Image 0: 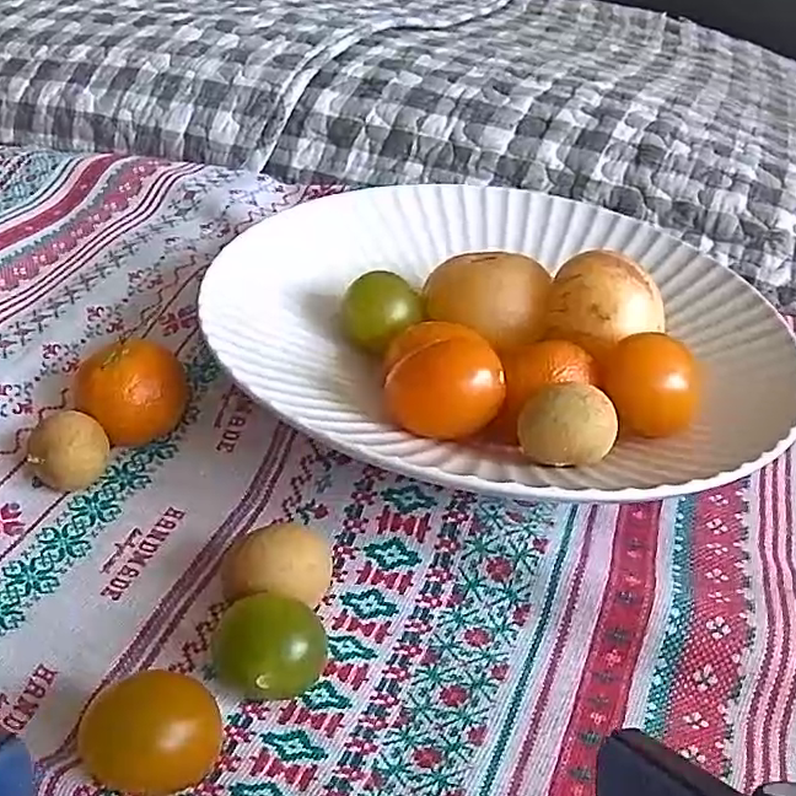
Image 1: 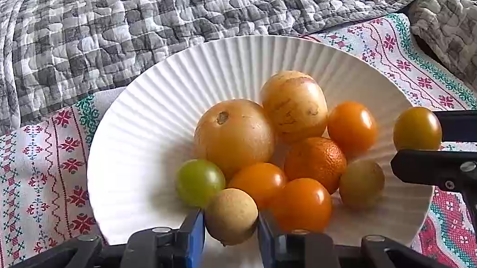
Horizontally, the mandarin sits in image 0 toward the left.
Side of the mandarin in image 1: right.
